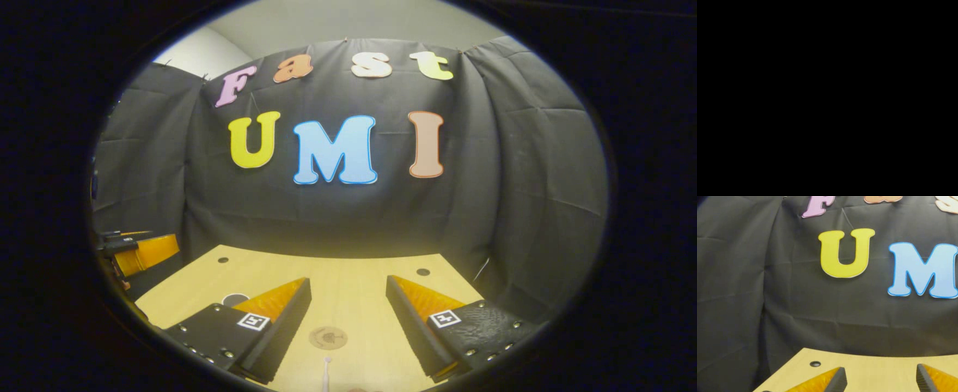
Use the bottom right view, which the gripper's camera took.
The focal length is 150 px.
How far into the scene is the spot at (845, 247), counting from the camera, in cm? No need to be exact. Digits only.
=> 80
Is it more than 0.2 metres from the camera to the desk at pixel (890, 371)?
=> yes
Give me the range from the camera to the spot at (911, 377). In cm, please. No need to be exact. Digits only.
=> 46
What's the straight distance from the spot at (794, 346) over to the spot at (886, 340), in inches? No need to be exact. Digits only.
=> 26
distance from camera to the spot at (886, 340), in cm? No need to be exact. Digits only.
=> 73
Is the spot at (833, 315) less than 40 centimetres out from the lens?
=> no
